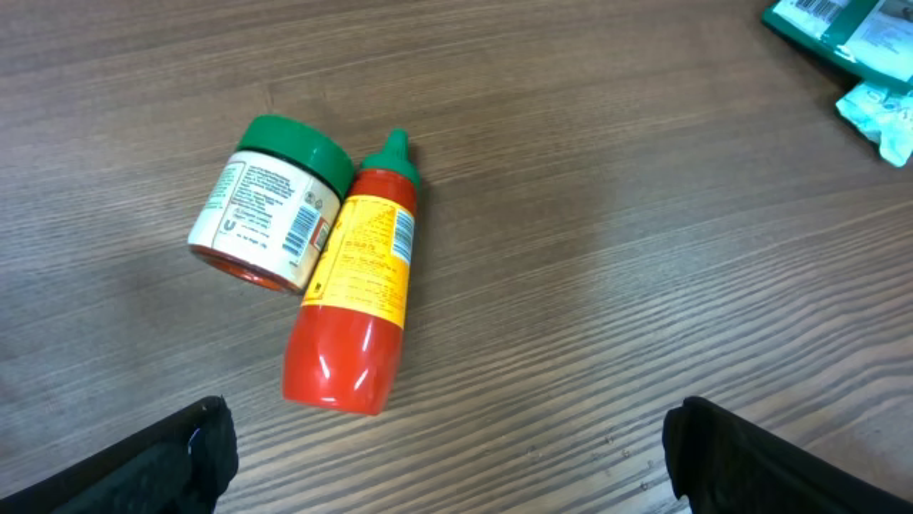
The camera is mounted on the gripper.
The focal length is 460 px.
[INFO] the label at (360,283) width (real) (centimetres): 4.7
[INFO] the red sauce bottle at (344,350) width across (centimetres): 4.9
